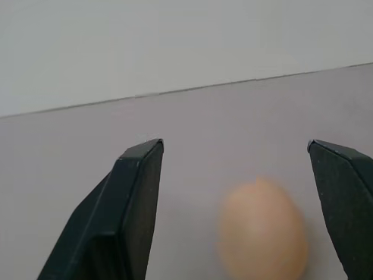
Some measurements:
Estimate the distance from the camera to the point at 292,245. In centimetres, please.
11.2

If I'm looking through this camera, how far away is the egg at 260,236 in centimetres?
11.4

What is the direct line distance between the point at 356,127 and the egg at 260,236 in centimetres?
10.2

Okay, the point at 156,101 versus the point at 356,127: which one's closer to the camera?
point at 356,127

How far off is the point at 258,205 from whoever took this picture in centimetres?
12.0

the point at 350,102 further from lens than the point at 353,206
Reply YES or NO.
YES.

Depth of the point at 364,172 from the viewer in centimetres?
6.9

